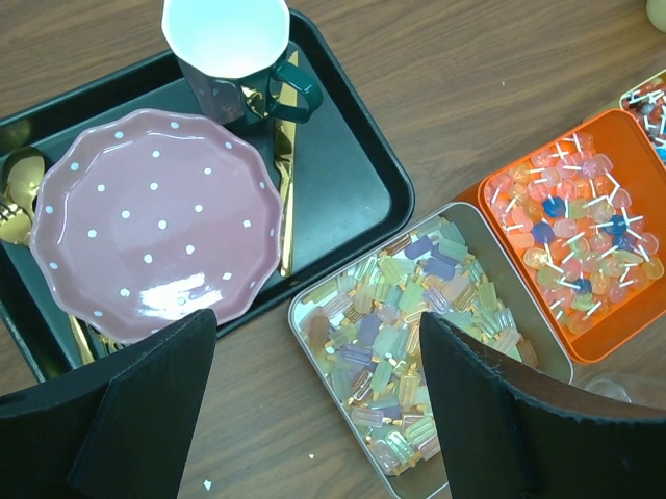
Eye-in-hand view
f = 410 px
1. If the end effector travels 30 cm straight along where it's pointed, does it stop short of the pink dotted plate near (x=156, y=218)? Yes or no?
No
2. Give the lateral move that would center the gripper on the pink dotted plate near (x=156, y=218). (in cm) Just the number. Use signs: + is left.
+14.6
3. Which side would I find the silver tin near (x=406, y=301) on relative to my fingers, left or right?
right
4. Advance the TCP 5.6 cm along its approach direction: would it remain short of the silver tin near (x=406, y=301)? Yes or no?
Yes
